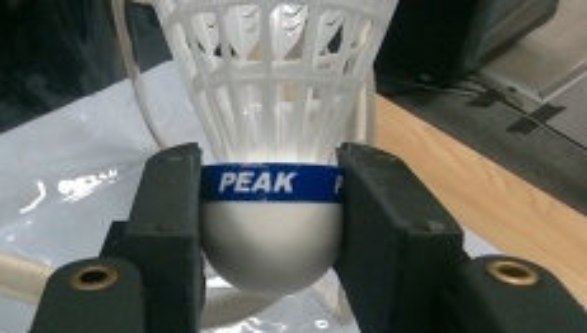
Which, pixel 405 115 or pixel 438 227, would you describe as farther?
pixel 405 115

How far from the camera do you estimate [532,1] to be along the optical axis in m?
1.85

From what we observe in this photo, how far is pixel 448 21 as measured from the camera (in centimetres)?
161.1

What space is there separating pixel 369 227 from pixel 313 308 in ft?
0.89

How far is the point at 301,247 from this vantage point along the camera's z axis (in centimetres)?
9.8

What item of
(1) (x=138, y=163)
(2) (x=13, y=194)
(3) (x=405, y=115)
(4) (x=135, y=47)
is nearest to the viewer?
(4) (x=135, y=47)

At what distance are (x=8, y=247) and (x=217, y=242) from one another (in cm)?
32.7

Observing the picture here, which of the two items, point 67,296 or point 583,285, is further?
point 583,285

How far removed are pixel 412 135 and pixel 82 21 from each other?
300mm

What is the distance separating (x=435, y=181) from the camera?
47.1cm

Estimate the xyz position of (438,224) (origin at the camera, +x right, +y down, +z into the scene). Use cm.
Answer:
(2.1, 0.8, 8.2)

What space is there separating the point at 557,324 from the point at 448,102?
5.723ft

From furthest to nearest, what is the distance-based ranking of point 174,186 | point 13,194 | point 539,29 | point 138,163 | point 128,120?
point 539,29, point 128,120, point 138,163, point 13,194, point 174,186

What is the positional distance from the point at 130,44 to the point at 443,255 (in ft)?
1.05

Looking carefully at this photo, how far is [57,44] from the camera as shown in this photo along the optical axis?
0.35 meters

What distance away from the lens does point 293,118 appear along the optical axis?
0.10m

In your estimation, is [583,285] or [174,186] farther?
[583,285]

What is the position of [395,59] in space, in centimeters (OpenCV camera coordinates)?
(30.9, -32.8, 178.4)

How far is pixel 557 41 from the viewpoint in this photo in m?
2.05

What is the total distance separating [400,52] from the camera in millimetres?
1760

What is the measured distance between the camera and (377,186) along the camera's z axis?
0.09 meters

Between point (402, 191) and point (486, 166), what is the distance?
425mm

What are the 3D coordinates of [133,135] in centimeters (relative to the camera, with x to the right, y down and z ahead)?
(-13.3, -2.5, 45.0)
